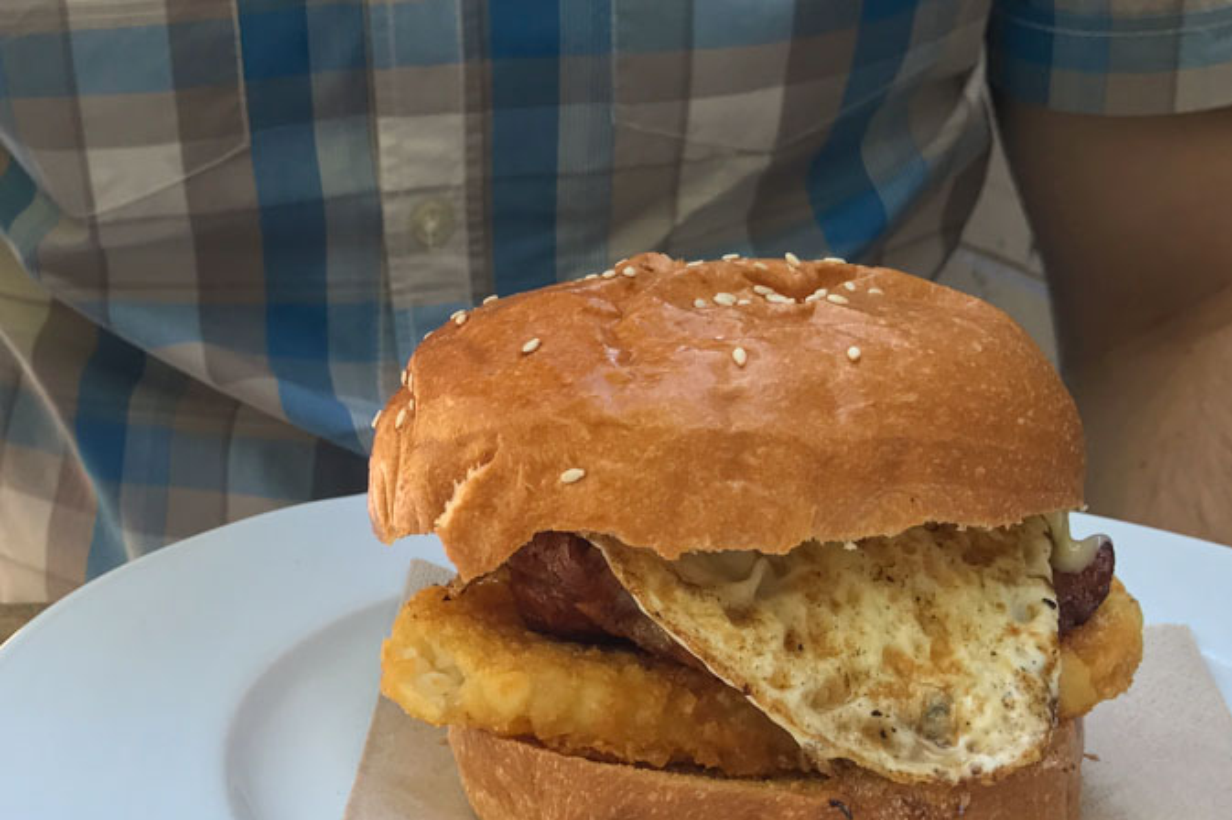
Query: Is the toasted bun crust seen at (722, 414) more distant from the camera than 200 mm?
A. No
B. Yes
Result: B. Yes
Query: depth from camera for the point at (1203, 692)
A. 430 mm
B. 259 mm
C. 156 mm
Result: A. 430 mm
Query: Depth to the point at (35, 703), please.
A. 370 mm
B. 536 mm
Result: A. 370 mm
Query: I need to know: is the point at (275, 636) over 280 mm from the camera?
A. Yes
B. No
Result: A. Yes
Query: Taking depth into account, what's the distance between the toasted bun crust seen at (722, 414) and the point at (555, 396)?
A. 53 mm
B. 109 mm
C. 26 mm
D. 12 mm
Result: C. 26 mm
